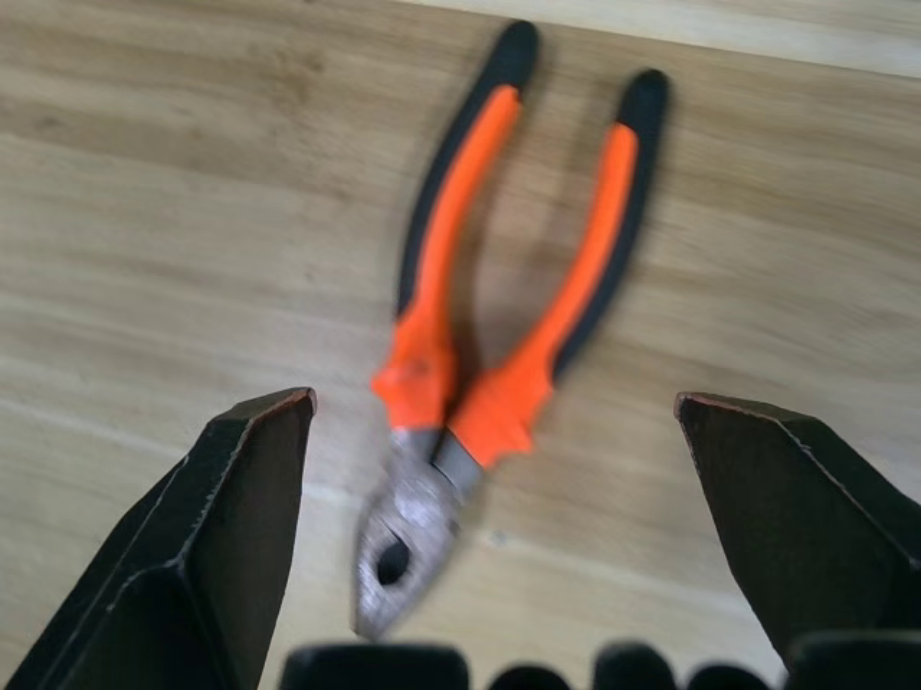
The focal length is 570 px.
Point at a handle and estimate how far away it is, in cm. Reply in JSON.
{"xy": [413, 384], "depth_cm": 14.6}
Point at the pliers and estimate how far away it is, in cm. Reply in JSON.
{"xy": [442, 459], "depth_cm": 14.8}
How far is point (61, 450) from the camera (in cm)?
17.1
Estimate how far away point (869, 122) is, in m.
0.146
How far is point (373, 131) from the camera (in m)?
0.162
